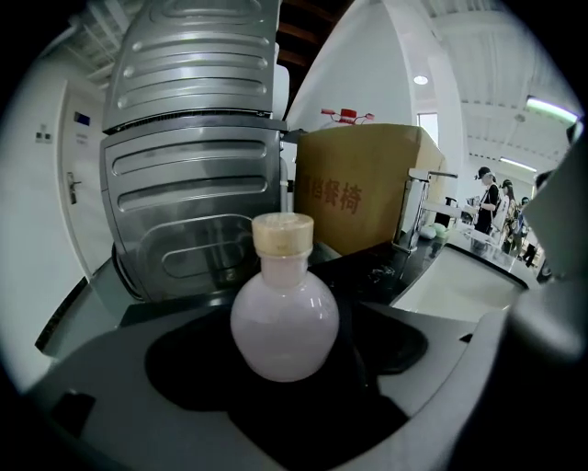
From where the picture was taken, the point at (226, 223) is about 35.5 cm away.
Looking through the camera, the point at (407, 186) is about 22.7 cm away.
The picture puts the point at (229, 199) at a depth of 33.7 cm.
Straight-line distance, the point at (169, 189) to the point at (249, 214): 21.7 cm.
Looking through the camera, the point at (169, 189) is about 25.7 cm away.
